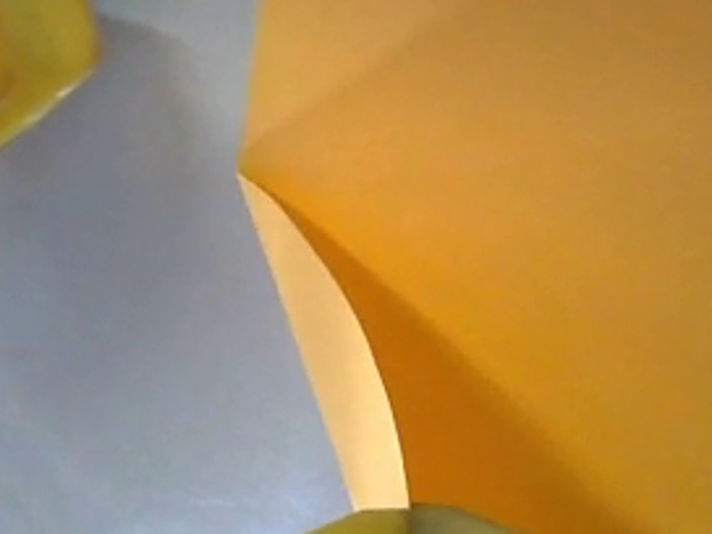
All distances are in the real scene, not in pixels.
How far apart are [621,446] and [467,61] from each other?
56 millimetres

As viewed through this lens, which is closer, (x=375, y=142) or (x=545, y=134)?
(x=545, y=134)

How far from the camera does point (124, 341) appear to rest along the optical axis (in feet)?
0.80

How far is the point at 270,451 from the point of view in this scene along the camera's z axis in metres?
0.21

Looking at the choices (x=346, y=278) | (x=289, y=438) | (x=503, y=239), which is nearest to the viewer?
(x=503, y=239)

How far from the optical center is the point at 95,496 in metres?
0.27

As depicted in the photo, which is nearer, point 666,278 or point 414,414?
point 666,278

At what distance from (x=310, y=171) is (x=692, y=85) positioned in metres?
0.07

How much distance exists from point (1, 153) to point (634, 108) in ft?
0.63

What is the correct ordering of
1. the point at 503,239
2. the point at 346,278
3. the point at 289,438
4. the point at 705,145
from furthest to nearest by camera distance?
the point at 289,438 > the point at 346,278 > the point at 503,239 > the point at 705,145

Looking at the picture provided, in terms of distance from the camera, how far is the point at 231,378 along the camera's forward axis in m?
0.21

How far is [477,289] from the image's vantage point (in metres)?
0.15

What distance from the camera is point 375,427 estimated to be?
162mm

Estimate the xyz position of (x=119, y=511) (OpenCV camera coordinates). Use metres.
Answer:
(-0.059, 0.061, 0.266)

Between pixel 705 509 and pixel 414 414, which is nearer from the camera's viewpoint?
pixel 705 509

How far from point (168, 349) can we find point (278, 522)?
0.148ft

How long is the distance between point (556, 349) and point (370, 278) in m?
0.04

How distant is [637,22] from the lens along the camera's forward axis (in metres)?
0.12

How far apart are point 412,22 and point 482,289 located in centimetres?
4.0

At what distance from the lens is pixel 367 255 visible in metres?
0.17

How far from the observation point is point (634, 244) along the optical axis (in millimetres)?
129

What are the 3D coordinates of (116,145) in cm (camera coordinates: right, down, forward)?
(-5.2, -2.7, 22.4)

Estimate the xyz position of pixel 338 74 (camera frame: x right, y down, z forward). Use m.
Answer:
(-0.003, -0.031, 0.162)
